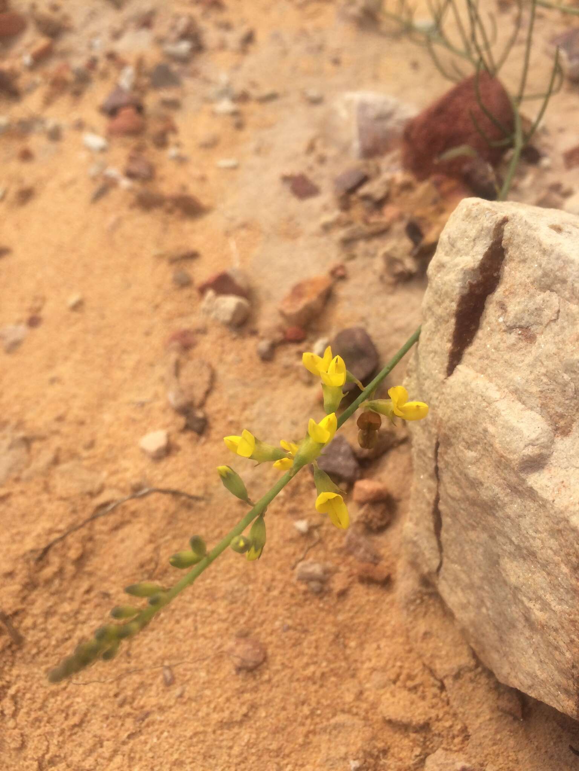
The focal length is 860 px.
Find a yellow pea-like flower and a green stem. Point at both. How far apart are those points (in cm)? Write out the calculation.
Yellow pea-like flower: pixel (398, 406), depth: about 17.1 cm
Green stem: pixel (378, 378), depth: about 18.3 cm
Difference across the image: about 0.6 cm
Depth difference = 18.3 - 17.1 = 1.2 cm
Straight-line distance = sqrt(difference across the image^2 + depth difference^2) = sqrt(0.6^2 + 1.2^2) = 1.3 cm
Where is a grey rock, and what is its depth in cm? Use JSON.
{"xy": [356, 353], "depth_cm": 22.2}
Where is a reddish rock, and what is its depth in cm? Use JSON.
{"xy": [457, 128], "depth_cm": 26.5}
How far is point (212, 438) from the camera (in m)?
0.23
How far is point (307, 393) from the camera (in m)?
0.23
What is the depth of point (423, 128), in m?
0.27
